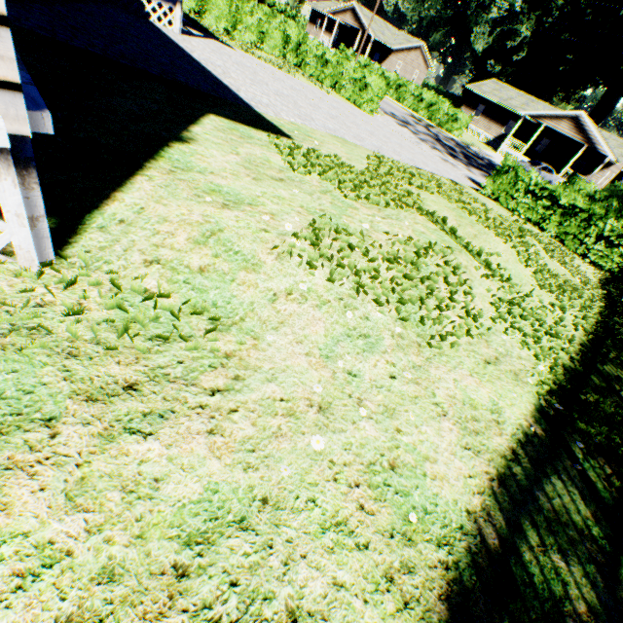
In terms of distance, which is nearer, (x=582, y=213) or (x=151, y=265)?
(x=151, y=265)

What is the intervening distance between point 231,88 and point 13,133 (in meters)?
6.87

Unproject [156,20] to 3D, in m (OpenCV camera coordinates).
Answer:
(-4.52, -8.45, 9.06)

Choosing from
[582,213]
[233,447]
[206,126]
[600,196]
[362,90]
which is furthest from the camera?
[600,196]

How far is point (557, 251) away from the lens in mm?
13648

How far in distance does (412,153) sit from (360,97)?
10299mm

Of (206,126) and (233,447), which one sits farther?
(206,126)

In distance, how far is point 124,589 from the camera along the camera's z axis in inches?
49.3

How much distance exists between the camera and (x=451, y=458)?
8.05 ft

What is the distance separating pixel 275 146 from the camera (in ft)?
16.7

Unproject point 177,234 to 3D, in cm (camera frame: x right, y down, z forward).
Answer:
(-116, -67, 269)

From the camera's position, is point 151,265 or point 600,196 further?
point 600,196

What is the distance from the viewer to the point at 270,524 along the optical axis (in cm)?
161

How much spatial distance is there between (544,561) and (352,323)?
84.1 inches

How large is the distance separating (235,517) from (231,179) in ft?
11.2

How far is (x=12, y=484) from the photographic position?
131cm

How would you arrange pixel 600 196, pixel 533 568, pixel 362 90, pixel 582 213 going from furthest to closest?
pixel 600 196 → pixel 362 90 → pixel 582 213 → pixel 533 568

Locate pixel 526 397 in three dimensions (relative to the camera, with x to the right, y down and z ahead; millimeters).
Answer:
(2428, 974, 3523)

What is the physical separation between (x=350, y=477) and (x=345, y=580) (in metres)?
0.52

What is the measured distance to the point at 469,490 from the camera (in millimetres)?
2293

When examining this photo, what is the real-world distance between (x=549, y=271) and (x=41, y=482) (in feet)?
31.4

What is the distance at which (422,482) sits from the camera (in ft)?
7.13

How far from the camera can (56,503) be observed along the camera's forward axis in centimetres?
133
